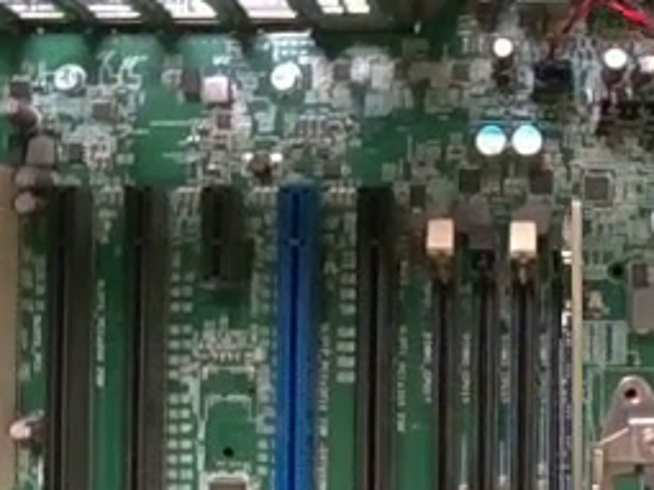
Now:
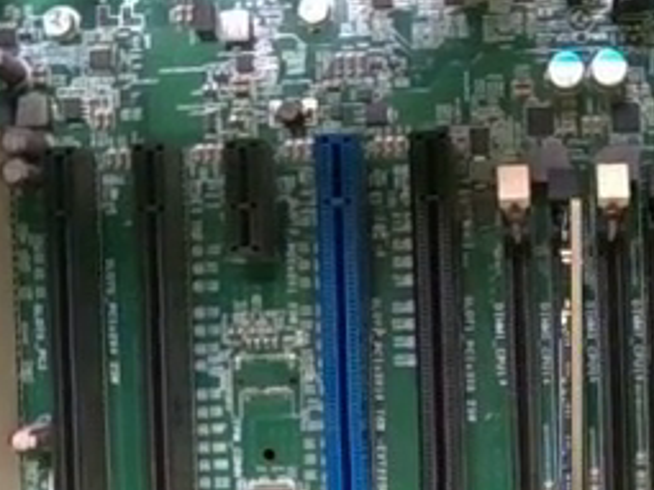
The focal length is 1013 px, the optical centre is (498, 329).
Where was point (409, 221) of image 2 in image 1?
[354, 260]
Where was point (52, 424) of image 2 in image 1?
[44, 418]
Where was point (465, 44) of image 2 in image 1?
[409, 114]
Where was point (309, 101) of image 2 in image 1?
[275, 155]
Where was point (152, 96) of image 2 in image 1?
[143, 144]
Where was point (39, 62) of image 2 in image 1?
[49, 111]
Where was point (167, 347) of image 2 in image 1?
[146, 357]
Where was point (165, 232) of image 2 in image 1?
[149, 260]
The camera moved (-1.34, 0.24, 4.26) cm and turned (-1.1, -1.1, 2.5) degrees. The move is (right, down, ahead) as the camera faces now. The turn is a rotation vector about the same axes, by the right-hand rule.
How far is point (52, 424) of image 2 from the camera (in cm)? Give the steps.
Same point in image 1: (44, 418)
Lens distortion: small
Corrected for the turn = (44, 418) rotated by (1.1, 1.1, -2.5) degrees = (72, 417)
Shift in x = 72 − 52 = 20 px
Pixels from centre = 72 − 498 = -426 px
Depth = (focal length × move right − pixels from centre × move ahead) ÷ shift = (1013 × (-1.34) − (-426) × 4.26) ÷ 20 = (-1357.42 − (-1814.76)) ÷ 20 = 457.34 ÷ 20 = 22.9 cm
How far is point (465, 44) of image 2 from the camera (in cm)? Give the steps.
Same point in image 1: (409, 114)
Lens distortion: small
Corrected for the turn = (409, 114) rotated by (1.1, 1.1, -2.5) degrees = (418, 98)
Shift in y = 98 − 44 = 54 px
Pixels from centre = 98 − 329 = -231 px
Depth = (focal length × move down − pixels from centre × move ahead) ÷ shift = (1013 × 0.24 − (-231) × 4.26) ÷ 54 = (243.12 − (-984.06)) ÷ 54 = 1227.18 ÷ 54 = 22.7 cm
